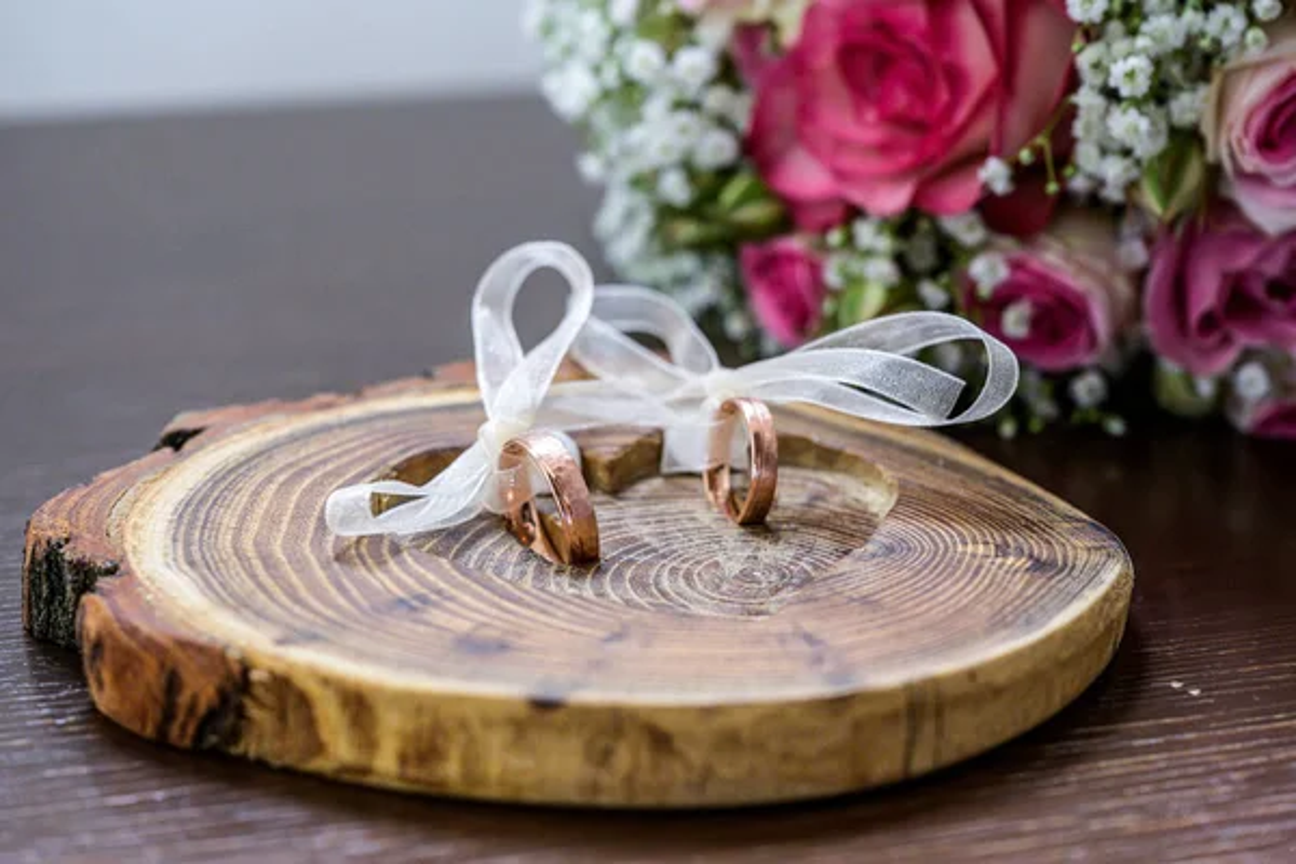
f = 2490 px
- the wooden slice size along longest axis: 155 millimeters
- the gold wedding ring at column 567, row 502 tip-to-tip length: 21 millimeters
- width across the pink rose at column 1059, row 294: 29 millimeters
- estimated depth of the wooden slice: 339 millimeters
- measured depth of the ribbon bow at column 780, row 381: 417 millimeters
